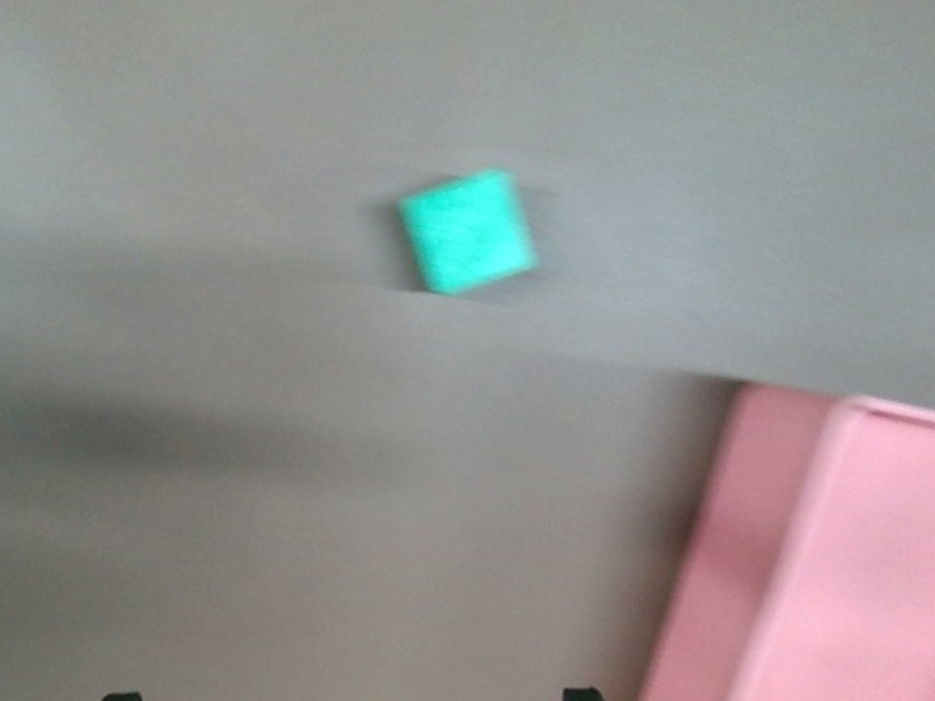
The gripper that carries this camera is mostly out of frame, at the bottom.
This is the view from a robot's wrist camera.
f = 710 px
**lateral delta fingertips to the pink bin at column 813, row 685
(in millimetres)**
Best guess: 296 mm right.

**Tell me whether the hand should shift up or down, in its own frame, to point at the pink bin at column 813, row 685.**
You'd move down.

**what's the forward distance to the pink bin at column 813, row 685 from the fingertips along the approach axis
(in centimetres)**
30.0 cm more.

